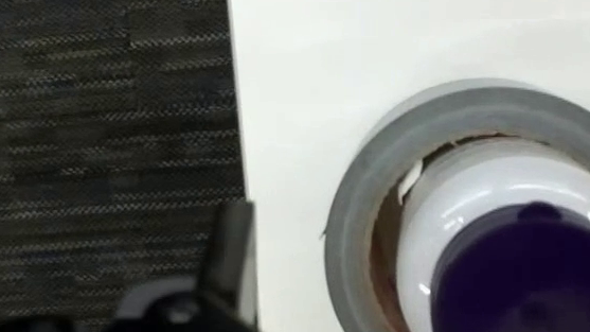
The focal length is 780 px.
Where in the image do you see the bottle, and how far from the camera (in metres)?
(465,189), 0.190 metres

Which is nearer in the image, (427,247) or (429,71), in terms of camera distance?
(427,247)

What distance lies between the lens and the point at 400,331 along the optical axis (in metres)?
0.24

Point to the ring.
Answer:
[354,243]

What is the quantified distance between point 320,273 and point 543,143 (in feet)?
0.35

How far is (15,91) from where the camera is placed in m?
1.10

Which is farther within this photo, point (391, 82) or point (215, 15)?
point (215, 15)

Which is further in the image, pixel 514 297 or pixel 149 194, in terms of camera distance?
pixel 149 194

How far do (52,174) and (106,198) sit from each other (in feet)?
0.28

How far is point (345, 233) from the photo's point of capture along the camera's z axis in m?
0.24

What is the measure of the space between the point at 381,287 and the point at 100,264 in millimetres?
940

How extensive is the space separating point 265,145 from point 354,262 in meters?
0.07

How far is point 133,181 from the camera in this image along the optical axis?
109.4 cm

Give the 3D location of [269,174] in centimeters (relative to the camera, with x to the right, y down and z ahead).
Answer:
(-0.9, 0.3, 29.0)

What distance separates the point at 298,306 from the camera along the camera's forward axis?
29.6cm

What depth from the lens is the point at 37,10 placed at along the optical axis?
1.07 meters

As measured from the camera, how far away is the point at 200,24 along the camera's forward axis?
3.418 ft

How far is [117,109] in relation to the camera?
3.540ft

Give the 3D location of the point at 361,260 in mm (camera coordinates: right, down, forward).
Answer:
(21, 29, 239)
